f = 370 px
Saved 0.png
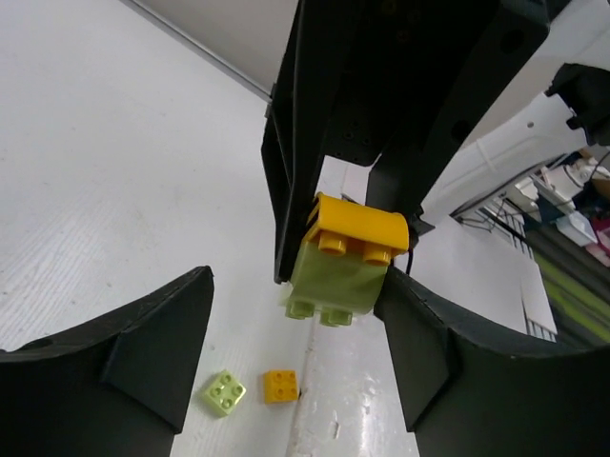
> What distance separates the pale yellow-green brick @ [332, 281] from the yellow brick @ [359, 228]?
2.4 cm
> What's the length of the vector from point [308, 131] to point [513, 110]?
70.7 cm
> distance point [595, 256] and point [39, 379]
387.3 cm
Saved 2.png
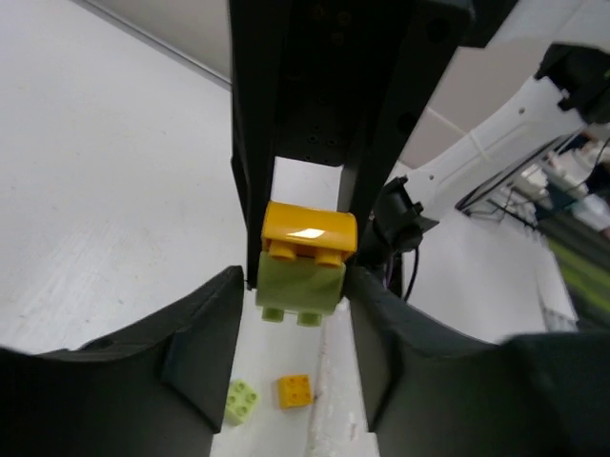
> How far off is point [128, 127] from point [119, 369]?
54.1 cm
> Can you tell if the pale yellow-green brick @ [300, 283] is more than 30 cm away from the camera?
Nope
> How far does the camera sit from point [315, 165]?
68.0 cm
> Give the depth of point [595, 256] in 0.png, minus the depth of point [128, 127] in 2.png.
254.9 cm
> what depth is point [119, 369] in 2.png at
5.4 cm
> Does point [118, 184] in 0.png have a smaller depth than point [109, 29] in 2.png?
Yep
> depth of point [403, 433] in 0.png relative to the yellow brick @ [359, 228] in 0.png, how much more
35.6 cm
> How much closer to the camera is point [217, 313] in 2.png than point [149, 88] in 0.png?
43.2 cm
